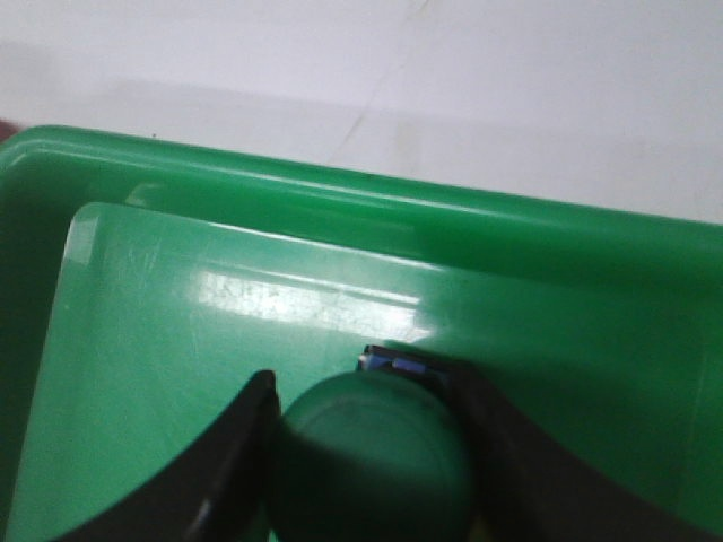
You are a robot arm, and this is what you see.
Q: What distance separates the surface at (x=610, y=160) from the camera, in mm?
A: Close to 167 millimetres.
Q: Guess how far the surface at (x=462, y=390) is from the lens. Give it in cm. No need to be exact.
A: I'd estimate 10 centimetres.
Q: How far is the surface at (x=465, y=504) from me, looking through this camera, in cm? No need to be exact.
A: 9 centimetres.
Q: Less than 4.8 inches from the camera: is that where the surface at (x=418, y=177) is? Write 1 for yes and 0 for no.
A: 0
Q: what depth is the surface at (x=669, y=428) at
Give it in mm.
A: 159 millimetres from the camera.
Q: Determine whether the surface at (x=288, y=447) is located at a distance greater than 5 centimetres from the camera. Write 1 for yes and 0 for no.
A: 1
